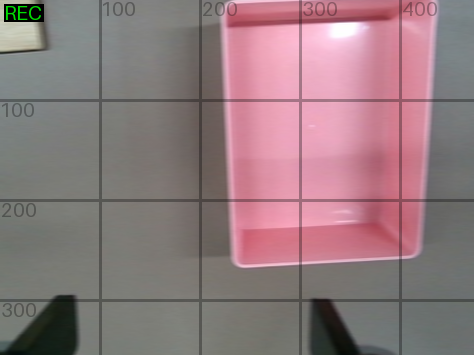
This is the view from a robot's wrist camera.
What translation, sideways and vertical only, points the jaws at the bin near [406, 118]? right: 25.1 cm, then up: 7.3 cm
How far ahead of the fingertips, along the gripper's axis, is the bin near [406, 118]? approx. 36.1 cm
